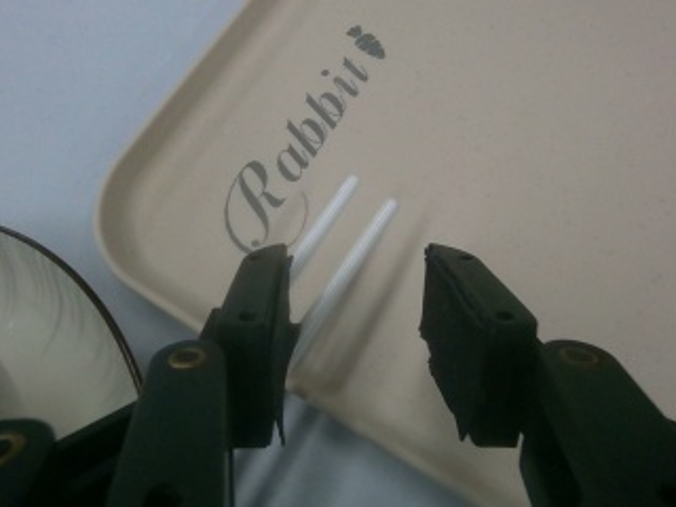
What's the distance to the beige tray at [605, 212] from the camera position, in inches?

I'd say 6.0 inches.

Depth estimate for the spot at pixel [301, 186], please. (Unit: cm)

The spot at pixel [301, 186] sits about 16.0 centimetres away.

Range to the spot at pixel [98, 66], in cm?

It's 18.8 centimetres away.

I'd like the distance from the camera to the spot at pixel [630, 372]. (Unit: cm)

Roughly 13.6 centimetres from the viewpoint.

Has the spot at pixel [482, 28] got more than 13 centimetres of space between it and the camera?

yep

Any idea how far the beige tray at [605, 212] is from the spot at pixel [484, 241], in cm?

The distance is about 4.1 centimetres.

